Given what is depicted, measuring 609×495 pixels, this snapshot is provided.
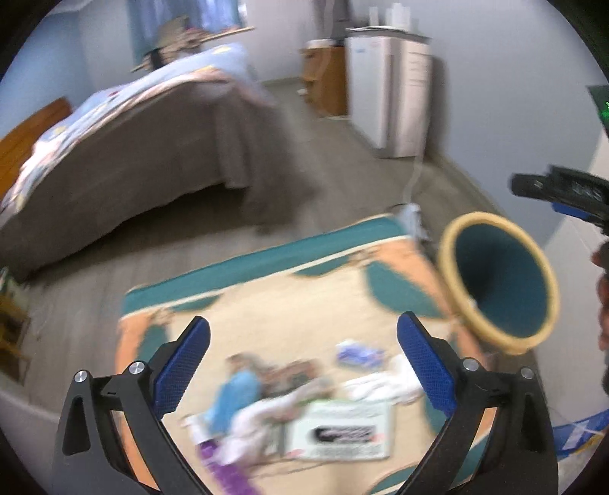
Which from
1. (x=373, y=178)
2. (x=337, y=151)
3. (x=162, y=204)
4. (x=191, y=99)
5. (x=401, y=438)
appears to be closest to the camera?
(x=401, y=438)

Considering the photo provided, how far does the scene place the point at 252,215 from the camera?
29.57 inches

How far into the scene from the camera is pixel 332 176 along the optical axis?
0.896 m

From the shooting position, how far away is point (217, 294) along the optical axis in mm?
323

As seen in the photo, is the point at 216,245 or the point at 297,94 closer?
the point at 216,245

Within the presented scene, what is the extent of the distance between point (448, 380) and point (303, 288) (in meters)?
0.267

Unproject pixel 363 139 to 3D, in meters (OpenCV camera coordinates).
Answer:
(0.294, -0.565, 1.070)

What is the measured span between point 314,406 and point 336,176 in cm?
83.8

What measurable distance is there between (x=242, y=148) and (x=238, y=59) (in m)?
0.426

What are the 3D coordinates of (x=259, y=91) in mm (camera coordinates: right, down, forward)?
(-140, -485, 582)

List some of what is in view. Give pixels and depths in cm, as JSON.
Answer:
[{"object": "rug", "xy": [267, 297], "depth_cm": 31.7}]

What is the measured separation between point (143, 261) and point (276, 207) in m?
0.530

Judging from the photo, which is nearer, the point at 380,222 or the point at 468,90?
the point at 380,222

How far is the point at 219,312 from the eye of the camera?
1.013 feet

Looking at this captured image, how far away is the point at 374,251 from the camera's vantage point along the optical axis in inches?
13.45

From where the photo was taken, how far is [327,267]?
335mm

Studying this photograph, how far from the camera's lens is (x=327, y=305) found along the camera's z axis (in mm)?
303

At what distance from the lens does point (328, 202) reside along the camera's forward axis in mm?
795
